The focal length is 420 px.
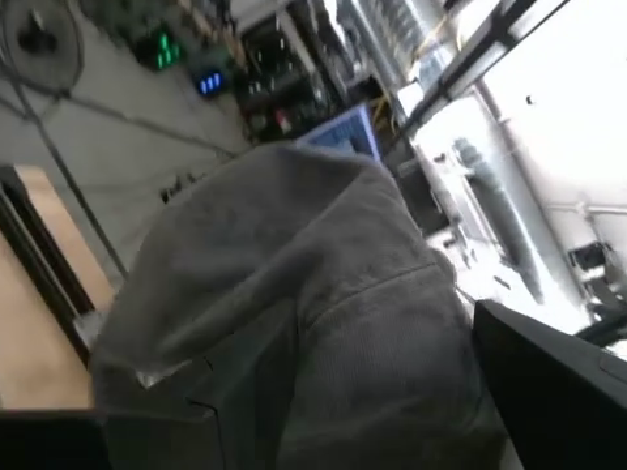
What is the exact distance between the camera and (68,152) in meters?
2.756

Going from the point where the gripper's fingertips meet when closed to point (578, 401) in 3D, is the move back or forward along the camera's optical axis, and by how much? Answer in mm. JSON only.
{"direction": "back", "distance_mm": 46}

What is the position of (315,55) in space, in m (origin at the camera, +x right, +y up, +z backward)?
(0.037, 2.503, -5.918)

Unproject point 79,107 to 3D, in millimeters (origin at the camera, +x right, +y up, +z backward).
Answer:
(-1700, 926, -3186)

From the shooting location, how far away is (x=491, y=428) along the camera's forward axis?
0.093 meters

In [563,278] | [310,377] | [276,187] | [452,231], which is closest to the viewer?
[310,377]

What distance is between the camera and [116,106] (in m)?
3.791

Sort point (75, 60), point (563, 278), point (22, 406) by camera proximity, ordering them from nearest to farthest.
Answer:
point (22, 406)
point (75, 60)
point (563, 278)

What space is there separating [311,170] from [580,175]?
4177mm

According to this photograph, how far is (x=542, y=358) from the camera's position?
7.1 cm

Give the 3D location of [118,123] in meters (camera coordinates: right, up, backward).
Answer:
(-1.637, 0.939, -3.670)

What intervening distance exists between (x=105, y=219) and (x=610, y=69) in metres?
3.383

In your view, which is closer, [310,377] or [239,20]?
[310,377]

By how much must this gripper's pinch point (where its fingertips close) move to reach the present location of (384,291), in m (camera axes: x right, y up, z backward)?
(0.000, 0.006, 0.004)

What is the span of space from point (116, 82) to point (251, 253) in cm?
457.6

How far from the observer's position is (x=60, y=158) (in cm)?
264.2

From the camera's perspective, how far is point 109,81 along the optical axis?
154.21 inches

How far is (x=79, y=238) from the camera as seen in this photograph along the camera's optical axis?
88.1 cm

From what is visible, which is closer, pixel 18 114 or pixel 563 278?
pixel 18 114

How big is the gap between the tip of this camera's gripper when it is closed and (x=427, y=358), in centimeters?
1.7

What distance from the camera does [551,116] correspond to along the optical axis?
347.9cm

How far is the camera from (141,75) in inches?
191.55

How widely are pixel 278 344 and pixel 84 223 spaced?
277.6 cm

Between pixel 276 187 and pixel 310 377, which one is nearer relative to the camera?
pixel 310 377

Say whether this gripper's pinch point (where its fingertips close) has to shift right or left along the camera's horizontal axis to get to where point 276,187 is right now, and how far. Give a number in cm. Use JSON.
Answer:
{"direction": "left", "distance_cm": 2.9}

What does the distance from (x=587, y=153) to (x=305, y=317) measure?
3.970 m

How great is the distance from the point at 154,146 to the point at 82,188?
161.8cm
